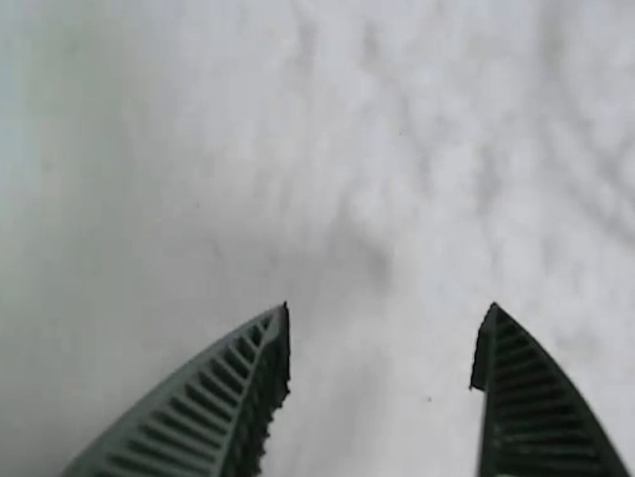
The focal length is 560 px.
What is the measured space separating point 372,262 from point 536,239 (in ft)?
0.151

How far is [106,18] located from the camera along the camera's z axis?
18.9cm

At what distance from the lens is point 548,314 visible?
0.156 m

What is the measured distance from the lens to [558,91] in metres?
0.159

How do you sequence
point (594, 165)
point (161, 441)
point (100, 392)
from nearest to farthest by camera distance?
point (161, 441)
point (594, 165)
point (100, 392)

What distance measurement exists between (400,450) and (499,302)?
0.165 feet

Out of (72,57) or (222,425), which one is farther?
(72,57)

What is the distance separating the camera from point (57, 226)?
0.187 metres

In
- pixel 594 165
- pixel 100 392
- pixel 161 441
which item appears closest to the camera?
pixel 161 441

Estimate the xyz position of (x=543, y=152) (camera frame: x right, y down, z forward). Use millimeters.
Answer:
(64, -24, 159)

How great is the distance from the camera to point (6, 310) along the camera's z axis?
0.616 feet

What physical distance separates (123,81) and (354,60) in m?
0.077

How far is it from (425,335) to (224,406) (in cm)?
8.0

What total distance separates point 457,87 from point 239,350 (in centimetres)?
10.2

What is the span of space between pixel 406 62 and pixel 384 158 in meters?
0.030

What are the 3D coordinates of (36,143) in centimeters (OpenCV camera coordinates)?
(-9.5, -3.2, 19.0)

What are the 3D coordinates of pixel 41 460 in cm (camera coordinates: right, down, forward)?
(-8.7, 7.0, 18.1)

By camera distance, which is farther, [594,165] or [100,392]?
[100,392]

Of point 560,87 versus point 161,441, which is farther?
point 560,87

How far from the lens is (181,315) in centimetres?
17.6

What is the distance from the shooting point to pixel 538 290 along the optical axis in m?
0.157

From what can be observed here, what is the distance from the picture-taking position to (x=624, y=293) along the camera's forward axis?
0.153 meters

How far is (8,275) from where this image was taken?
0.189 m
